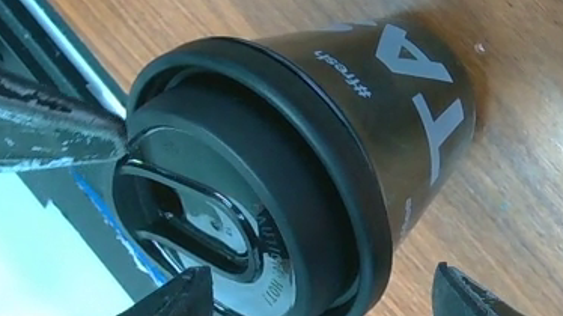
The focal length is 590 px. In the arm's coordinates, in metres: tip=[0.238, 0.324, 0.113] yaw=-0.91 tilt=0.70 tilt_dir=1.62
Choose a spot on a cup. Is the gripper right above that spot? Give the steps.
Cup: at (301, 185)
Spot straight below the gripper: (321, 273)
Gap right in the picture ≈ -0.003 m
Gap up in the picture ≈ 0.026 m
Picture right, in the arm's axes = (cos(yaw), sin(yaw)) = (cos(-0.91), sin(-0.91)) = (0.614, -0.790)
Picture up, in the arm's axes = (-sin(yaw), cos(yaw)) = (0.790, 0.614)
Move = gap right * picture right + gap up * picture up = -0.003 * (0.614, -0.790) + 0.026 * (0.790, 0.614) = (0.019, 0.018) m
Target = tip + move = (0.238, 0.324) + (0.019, 0.018) = (0.257, 0.342) m
Length of the move = sqrt(0.019^2 + 0.018^2) = 0.026 m
Lined up (within 0.02 m)? 0.026 >= 0.02, so no
